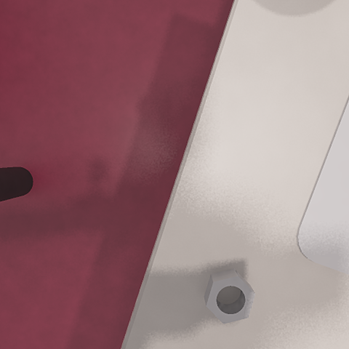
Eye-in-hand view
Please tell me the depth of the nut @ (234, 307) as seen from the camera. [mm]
205 mm

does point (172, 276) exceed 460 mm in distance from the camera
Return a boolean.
False

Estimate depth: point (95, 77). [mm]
1023 mm

